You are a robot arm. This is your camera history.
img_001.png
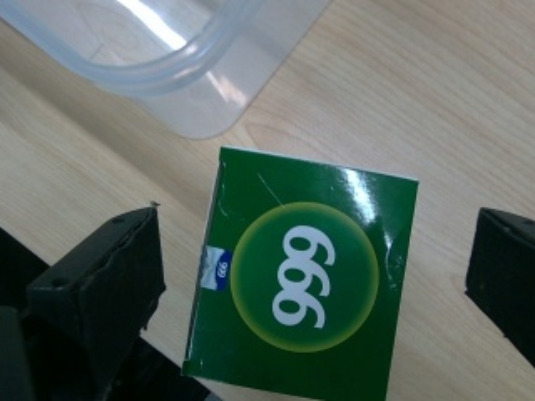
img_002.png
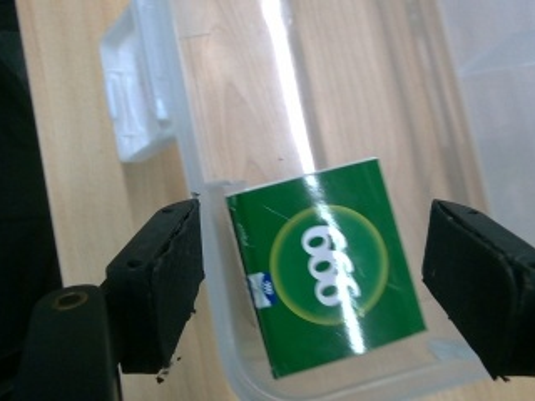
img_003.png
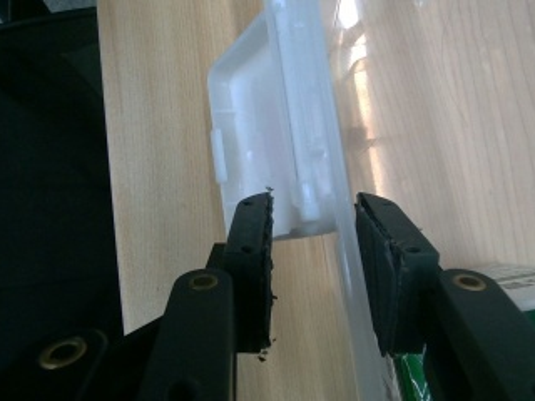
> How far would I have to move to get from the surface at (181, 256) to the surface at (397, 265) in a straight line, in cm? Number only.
13.1
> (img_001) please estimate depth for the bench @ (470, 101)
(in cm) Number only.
21.0
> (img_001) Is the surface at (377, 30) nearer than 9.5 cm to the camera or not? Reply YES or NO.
NO
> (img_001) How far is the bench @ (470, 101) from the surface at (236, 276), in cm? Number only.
17.6
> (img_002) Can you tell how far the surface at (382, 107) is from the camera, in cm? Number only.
25.8
